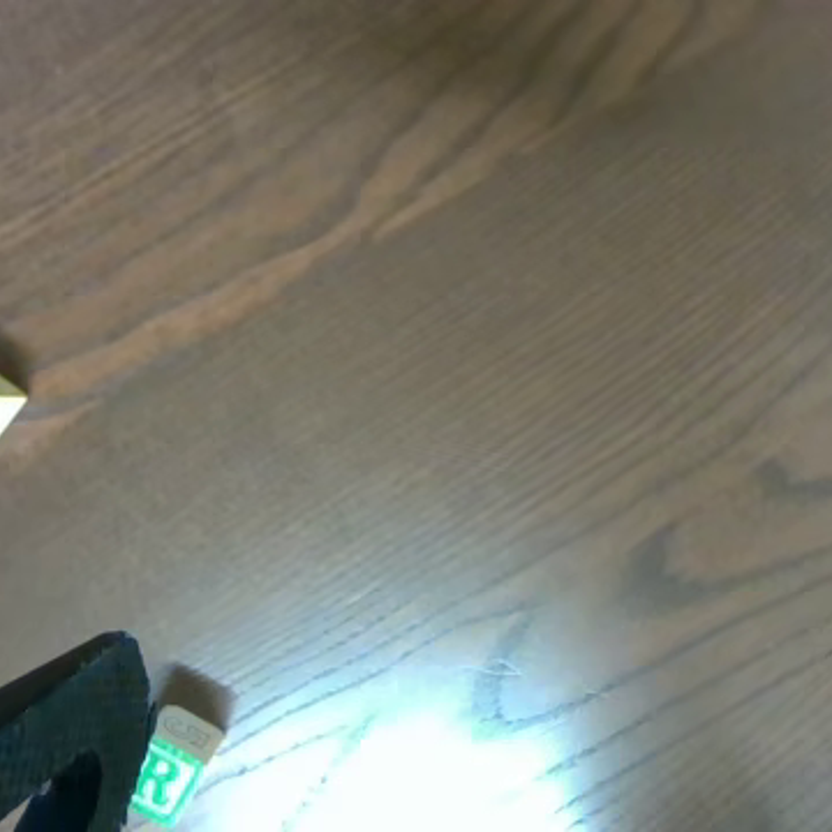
Prompt: So is the gift-picture cube located at (188, 738) left of the fingers, or right of them?
Response: Left

Prompt: What's the along-axis gap between the gripper tips and the gift-picture cube located at (188, 738)?
Response: 153 millimeters

